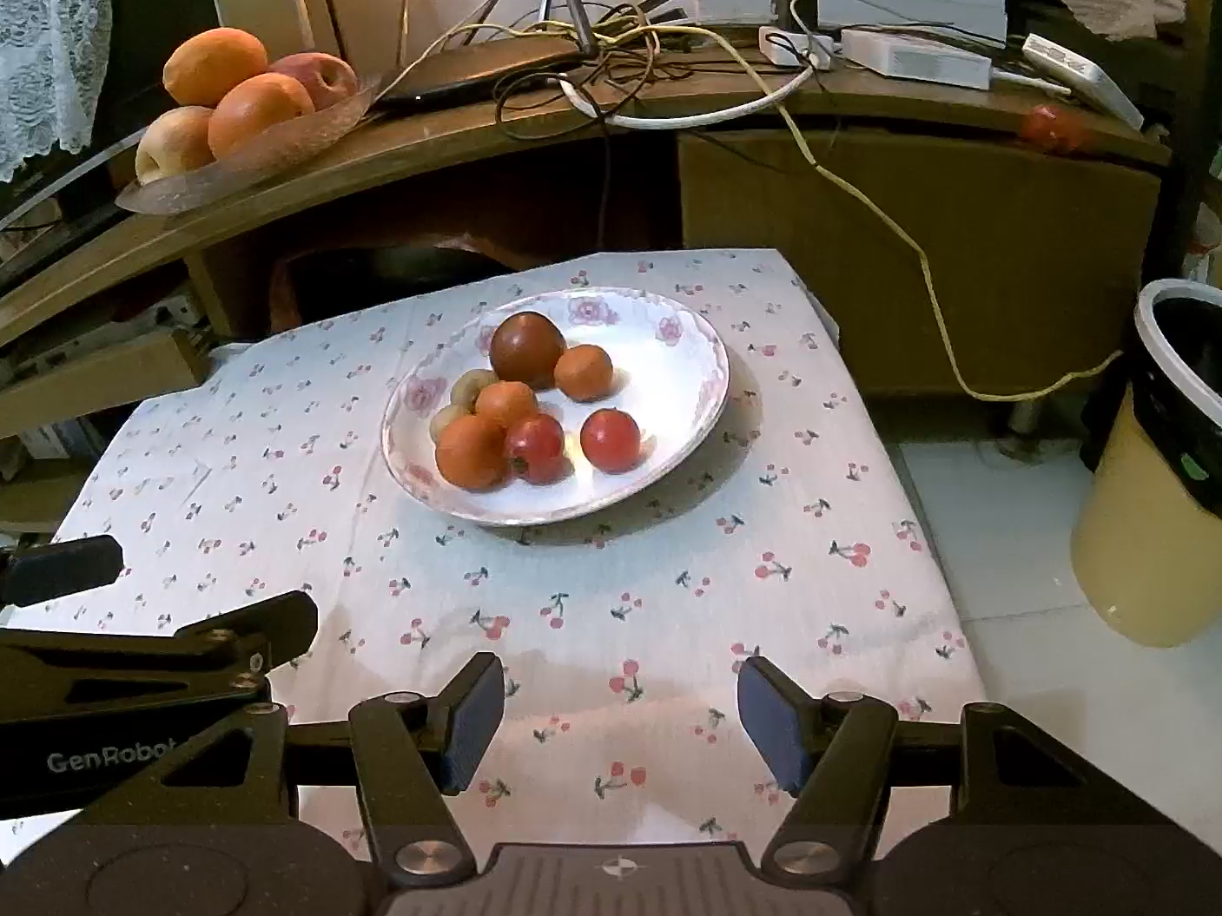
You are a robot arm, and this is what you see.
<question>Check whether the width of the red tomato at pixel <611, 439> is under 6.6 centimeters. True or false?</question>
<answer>true</answer>
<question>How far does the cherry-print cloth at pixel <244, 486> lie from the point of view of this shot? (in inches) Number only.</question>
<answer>14.0</answer>
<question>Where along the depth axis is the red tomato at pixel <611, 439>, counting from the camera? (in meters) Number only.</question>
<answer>0.292</answer>
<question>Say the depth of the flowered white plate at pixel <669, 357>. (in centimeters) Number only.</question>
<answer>34.3</answer>
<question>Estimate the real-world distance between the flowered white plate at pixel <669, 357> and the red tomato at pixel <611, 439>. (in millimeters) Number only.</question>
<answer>78</answer>
